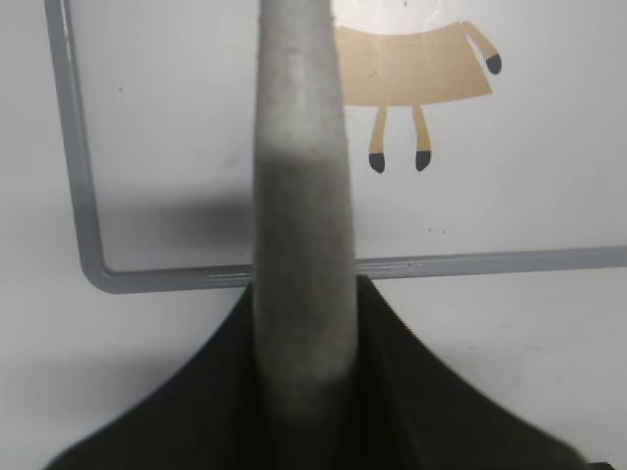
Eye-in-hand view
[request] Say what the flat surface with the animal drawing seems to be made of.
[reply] Possibly smooth plastic or coated board
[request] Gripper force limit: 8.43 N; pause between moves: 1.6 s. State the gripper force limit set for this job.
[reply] The gripper force limit is 8.43 N.
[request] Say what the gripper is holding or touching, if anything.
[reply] It seems to be holding a long, blurry grey object, though its grip isn't clearly visible.
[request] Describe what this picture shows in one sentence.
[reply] A blurry, long grey object runs down the middle of the view in front of a pale surface with a grey rounded border and a tan animal drawing with dark hooves, with a dark shape at the bottom.
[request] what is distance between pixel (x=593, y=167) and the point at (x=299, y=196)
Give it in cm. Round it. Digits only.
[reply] 14
